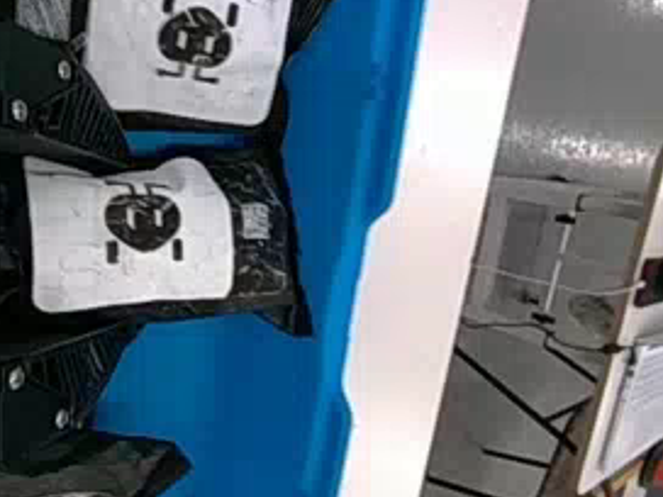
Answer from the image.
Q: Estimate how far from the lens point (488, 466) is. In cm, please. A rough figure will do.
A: Depth: 234 cm.
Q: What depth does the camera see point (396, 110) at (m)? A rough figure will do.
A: Maybe 0.19 m.
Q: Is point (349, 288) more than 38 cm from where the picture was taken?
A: No.
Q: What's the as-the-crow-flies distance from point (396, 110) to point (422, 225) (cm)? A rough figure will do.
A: Roughly 16 cm in a straight line.
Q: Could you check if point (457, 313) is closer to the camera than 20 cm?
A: No.
